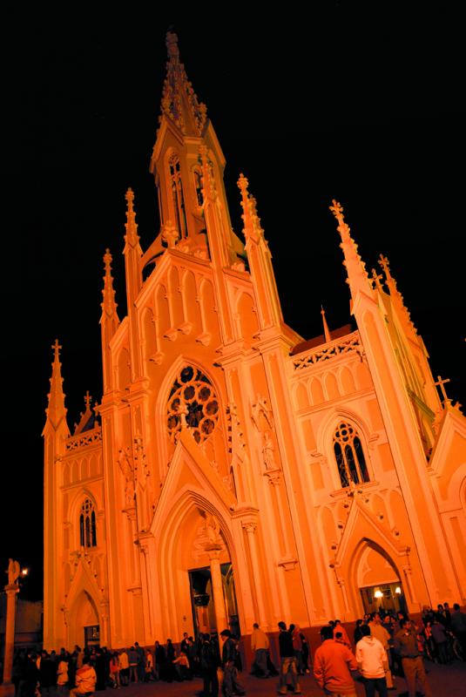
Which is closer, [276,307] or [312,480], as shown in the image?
[312,480]

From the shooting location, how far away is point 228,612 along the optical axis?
2097cm

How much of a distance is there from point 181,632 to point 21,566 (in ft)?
74.4

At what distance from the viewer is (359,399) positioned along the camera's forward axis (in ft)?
63.8

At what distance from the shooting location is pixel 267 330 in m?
22.0

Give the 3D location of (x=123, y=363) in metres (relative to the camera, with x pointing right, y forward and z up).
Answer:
(-5.29, 27.00, -0.73)

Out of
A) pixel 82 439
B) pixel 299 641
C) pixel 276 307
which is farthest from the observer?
pixel 82 439

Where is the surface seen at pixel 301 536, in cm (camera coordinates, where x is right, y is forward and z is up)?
(229, 1861, -624)

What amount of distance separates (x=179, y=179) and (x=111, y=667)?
25.7 meters

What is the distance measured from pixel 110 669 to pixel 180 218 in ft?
74.5

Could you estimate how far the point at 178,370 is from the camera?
2475 cm

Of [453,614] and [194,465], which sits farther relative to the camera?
[194,465]

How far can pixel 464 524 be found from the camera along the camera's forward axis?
651 inches

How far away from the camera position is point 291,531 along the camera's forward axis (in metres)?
19.0

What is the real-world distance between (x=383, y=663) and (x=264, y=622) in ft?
35.1

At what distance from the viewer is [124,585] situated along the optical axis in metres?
22.1

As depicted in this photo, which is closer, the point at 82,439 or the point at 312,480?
the point at 312,480

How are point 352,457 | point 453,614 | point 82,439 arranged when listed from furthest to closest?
point 82,439, point 352,457, point 453,614

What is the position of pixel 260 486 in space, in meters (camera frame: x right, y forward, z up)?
(0.97, 20.16, -4.97)

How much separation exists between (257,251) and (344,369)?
668 centimetres

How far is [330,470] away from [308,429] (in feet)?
5.55

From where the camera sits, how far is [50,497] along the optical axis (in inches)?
1035

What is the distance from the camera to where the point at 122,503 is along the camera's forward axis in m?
23.7
